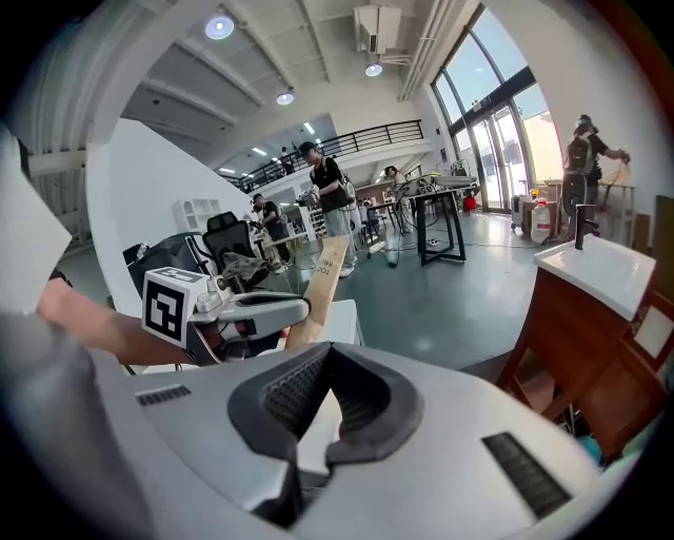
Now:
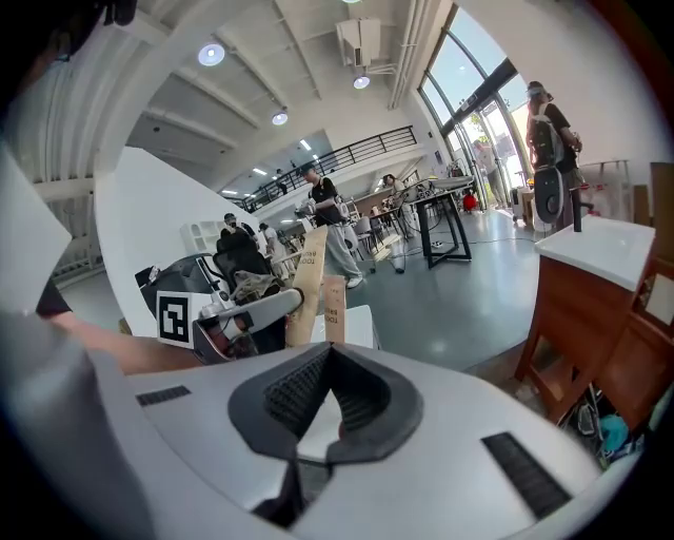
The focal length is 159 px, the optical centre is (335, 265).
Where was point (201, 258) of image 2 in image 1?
[190, 237]
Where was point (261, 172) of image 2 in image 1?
[261, 152]
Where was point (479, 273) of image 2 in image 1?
[472, 276]
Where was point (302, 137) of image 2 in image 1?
[306, 120]
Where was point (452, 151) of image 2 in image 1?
[458, 150]
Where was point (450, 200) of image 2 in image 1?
[450, 199]
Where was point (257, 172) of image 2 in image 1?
[257, 152]
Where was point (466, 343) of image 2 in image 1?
[451, 345]
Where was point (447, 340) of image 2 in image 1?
[433, 341]
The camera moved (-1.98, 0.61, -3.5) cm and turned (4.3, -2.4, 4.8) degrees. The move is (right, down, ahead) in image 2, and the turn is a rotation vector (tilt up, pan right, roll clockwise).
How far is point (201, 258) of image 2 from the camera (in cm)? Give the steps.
Same point in image 1: (190, 237)
Lens distortion: too large to triangulate
Depth ~ 136.1 cm
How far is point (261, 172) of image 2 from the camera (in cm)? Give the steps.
Same point in image 1: (261, 152)
Lens distortion: too large to triangulate
Depth ~ 628.6 cm
